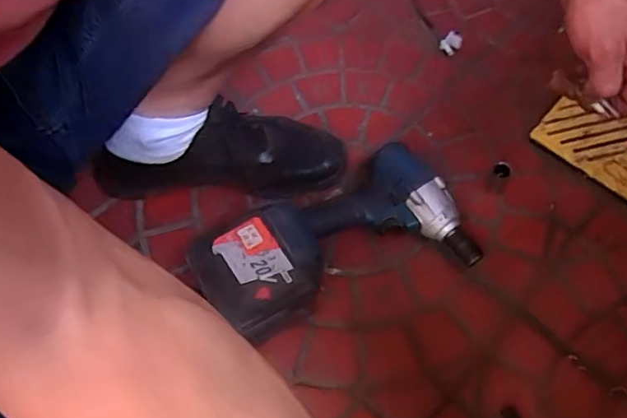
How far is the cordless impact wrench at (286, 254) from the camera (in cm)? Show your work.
Edges: (215, 308), (451, 194)
Real size across the line of sight ~ 28.1 cm
Apparent size = sqrt((451 - 215)**2 + (308 - 194)**2) = 262 px
Focal length ~ 540 px
Depth = focal length * real size / apparent size = 540 * 28.1 / 262 = 57.9 cm
